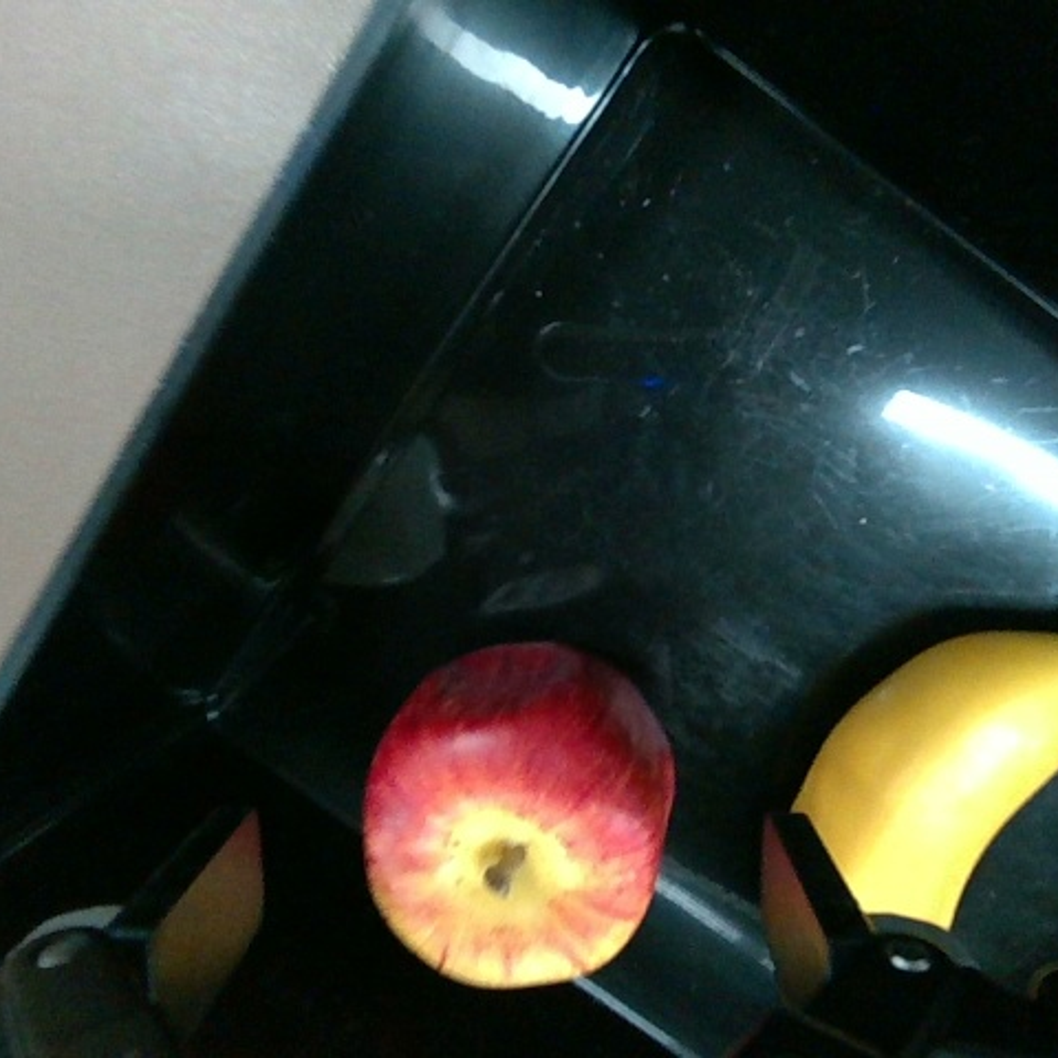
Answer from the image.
If I put my fingers on the left side of the apple, from the camera's view, are they between the apple and the banana?
no

If a hand at the photo's centre retreats from the banana, does it go left or right?
left

